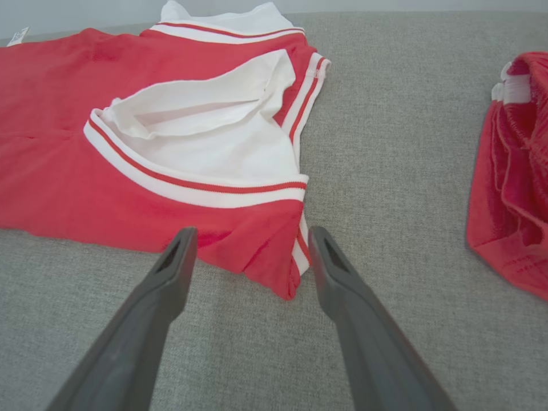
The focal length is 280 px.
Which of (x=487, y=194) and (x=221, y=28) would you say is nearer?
(x=487, y=194)

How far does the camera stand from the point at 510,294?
133 mm

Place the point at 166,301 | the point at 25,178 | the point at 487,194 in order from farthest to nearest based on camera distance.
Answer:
the point at 25,178, the point at 487,194, the point at 166,301

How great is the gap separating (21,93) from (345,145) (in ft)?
0.96

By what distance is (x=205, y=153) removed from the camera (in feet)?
0.52

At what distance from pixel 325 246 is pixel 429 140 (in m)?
0.13

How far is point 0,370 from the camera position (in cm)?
14.1

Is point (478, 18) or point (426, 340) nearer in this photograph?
point (426, 340)

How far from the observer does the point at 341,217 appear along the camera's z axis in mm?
156

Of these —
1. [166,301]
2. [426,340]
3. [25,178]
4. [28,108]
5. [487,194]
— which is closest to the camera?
[166,301]

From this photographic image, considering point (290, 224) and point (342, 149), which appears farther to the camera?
point (342, 149)

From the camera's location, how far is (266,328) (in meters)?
0.14

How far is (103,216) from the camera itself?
0.517 ft

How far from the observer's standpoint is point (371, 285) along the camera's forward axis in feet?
0.46

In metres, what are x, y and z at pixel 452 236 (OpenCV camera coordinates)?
(0.091, 0.016, 0.147)

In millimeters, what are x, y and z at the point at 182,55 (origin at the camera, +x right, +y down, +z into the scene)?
(-81, -132, 241)

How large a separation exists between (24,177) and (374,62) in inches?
10.80

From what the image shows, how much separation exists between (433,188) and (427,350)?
3.32 inches

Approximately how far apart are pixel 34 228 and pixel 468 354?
0.815 ft

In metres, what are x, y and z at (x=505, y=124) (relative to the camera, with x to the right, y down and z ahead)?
(0.138, -0.049, 0.169)

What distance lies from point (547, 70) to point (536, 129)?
4.9cm

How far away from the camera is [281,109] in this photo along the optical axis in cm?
19.3

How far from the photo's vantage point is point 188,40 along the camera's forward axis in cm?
25.1
